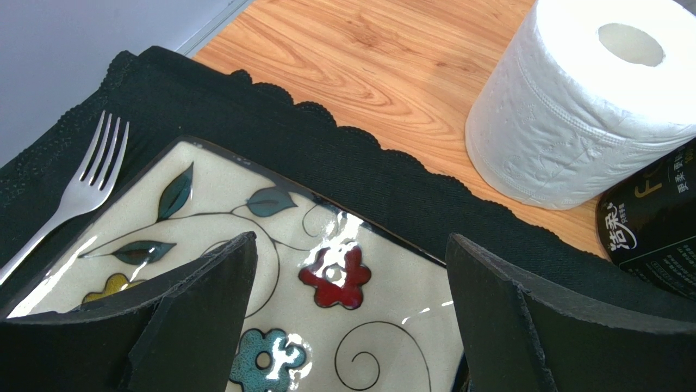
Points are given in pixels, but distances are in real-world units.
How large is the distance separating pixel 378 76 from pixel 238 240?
0.213 m

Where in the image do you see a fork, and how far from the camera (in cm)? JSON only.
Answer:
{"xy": [81, 188], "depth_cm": 21.6}

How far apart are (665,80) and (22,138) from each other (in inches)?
15.91

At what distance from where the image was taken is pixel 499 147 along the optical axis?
0.232 meters

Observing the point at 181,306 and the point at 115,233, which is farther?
the point at 115,233

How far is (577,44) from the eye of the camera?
0.594 feet

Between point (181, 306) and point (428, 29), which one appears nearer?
point (181, 306)

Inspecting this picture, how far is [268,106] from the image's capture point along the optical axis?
259mm

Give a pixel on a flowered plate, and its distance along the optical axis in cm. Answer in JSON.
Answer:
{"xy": [245, 212], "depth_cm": 20.9}

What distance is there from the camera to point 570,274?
21.8 centimetres

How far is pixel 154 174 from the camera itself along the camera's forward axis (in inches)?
8.20

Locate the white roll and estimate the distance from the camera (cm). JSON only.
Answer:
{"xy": [588, 106], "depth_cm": 17.3}

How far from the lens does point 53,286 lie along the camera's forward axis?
6.98 inches

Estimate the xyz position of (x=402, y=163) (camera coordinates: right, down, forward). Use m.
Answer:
(0.036, -0.026, 0.254)

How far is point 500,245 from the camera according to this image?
226 mm

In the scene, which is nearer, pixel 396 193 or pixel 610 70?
pixel 610 70

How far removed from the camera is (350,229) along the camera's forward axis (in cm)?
20.5

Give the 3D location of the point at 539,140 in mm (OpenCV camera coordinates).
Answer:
(109, -34, 204)

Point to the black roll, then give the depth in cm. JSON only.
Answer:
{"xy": [653, 228], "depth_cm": 20.9}

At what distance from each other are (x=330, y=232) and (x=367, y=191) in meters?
0.041

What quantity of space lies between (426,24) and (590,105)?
20.4cm
